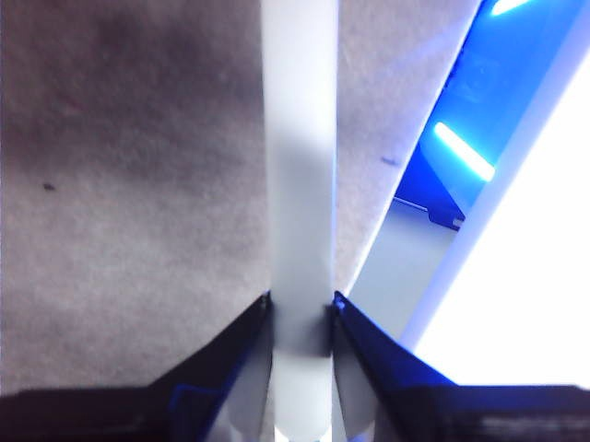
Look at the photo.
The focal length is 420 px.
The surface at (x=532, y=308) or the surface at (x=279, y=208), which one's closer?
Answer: The surface at (x=279, y=208) is in front.
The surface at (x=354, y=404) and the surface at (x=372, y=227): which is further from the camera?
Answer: I think the surface at (x=372, y=227).
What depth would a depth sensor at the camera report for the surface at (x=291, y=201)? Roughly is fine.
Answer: 11 cm or so.
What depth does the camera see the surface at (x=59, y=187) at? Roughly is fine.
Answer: That's 20 cm.
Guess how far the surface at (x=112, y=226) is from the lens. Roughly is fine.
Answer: The camera is 20 cm from the surface at (x=112, y=226).
